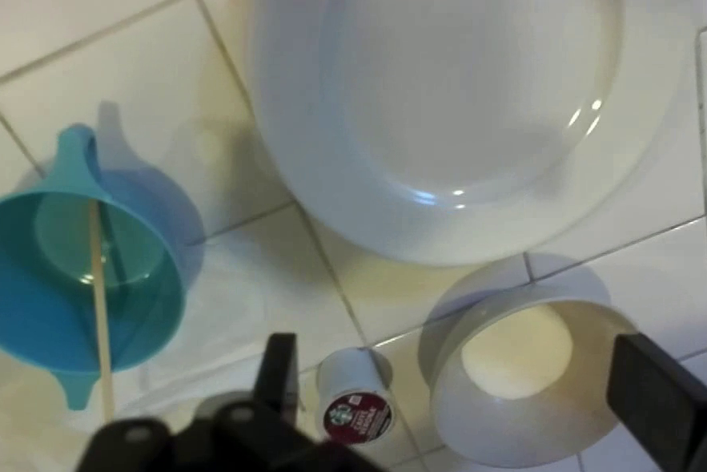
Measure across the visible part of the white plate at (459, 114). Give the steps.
True span ≈ 20.3 cm
Edges: (261, 133), (654, 133)
Apparent span = 654 − 261 = 393 px
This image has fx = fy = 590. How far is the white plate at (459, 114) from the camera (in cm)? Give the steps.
Distance = focal length × true span / apparent span = 590 × 20.3 / 393 = 30.5 cm
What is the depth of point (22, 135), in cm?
28.6
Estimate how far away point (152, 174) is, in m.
0.303
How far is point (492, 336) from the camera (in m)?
0.367
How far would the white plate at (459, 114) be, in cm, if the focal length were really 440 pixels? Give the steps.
Distance = focal length × true span / apparent span = 440 × 20.3 / 393 = 22.7 cm
